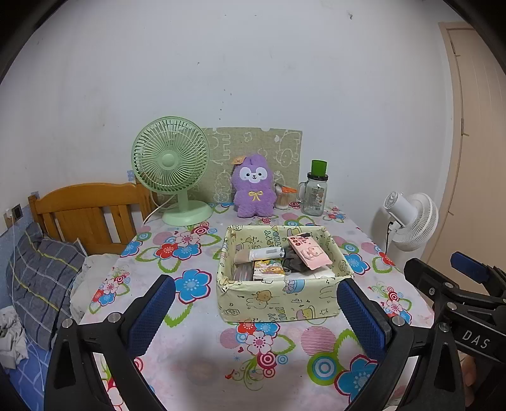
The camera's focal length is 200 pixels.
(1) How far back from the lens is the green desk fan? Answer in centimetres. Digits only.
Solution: 44.4
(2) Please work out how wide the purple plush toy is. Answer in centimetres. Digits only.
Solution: 13.0
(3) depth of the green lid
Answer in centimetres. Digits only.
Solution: 58.3
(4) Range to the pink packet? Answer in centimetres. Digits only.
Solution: 29.8
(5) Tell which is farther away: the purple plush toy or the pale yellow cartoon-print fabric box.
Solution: purple plush toy
